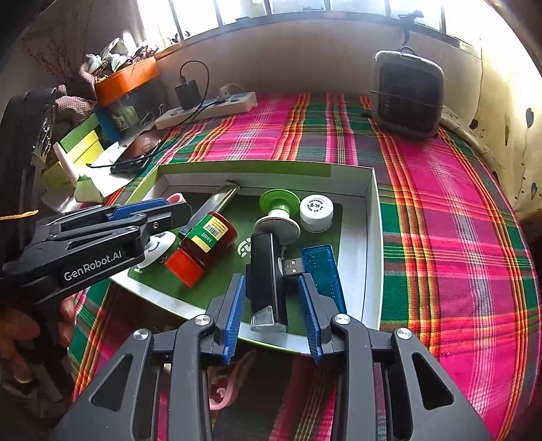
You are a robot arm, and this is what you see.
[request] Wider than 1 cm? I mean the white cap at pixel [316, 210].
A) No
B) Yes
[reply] B
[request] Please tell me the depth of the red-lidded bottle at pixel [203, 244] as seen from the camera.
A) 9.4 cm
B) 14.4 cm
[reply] B
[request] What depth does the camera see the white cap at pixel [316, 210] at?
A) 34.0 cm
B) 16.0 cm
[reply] B
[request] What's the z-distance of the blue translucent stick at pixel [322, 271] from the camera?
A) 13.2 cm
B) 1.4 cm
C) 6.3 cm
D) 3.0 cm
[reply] A
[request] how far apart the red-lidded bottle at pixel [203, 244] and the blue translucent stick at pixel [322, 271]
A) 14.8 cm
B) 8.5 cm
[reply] B
